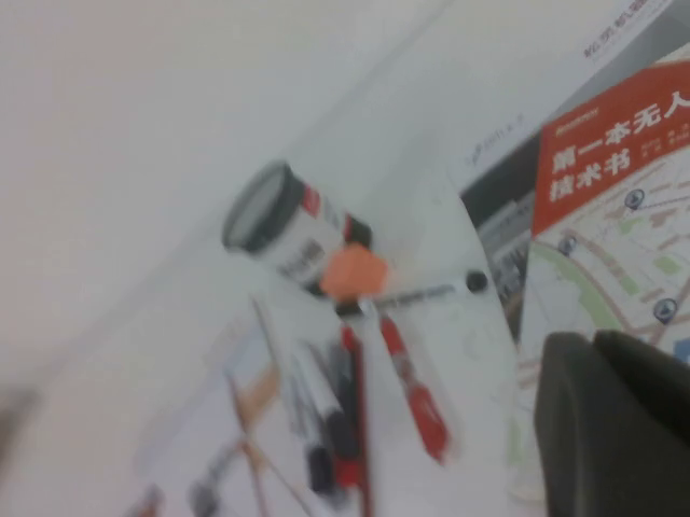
<question>How far from the camera would you say pixel (646, 390) is? In cm, please.</question>
<answer>About 7.9 centimeters.</answer>
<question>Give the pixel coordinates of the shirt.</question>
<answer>Not found.</answer>
<question>i need the depth for pixel (192, 268)
In cm, please.</question>
<answer>About 90.7 centimeters.</answer>
<question>Could you check which is nearer to the camera, pixel (528, 380) or the pen at pixel (415, 399)?</question>
<answer>Pixel (528, 380).</answer>
